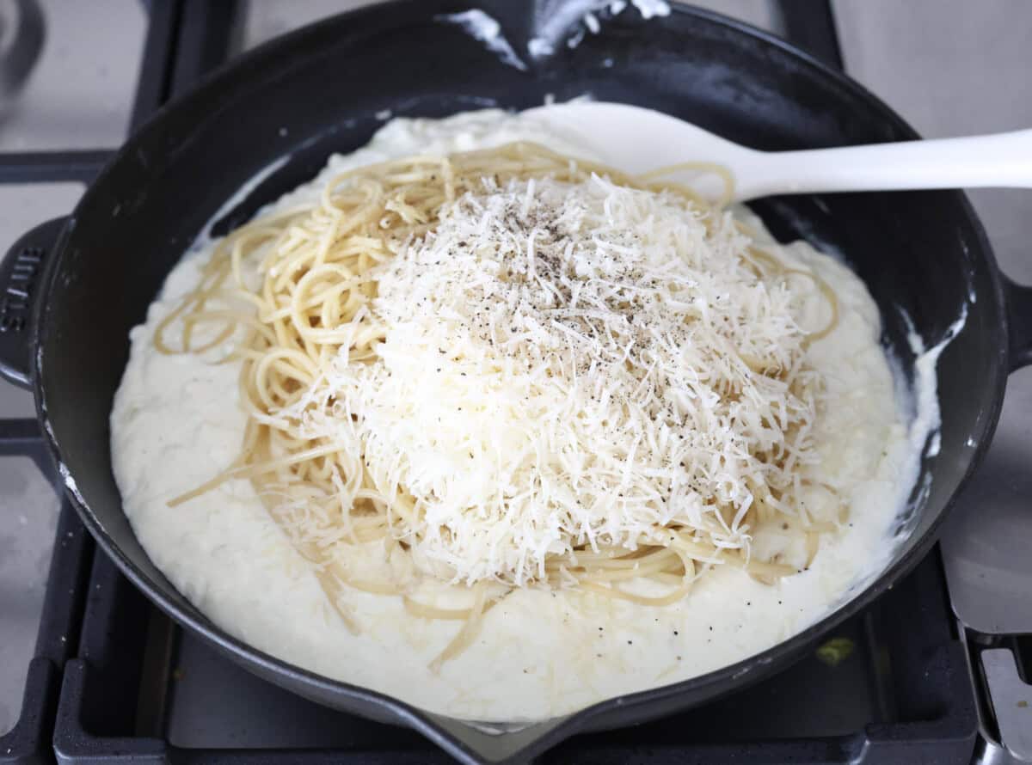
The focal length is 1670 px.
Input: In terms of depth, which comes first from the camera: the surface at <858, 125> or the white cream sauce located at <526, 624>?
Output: the white cream sauce located at <526, 624>
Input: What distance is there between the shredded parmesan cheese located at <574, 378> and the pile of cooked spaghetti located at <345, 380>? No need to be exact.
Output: 3 in
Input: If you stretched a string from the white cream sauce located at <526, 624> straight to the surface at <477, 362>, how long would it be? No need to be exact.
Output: 3 in
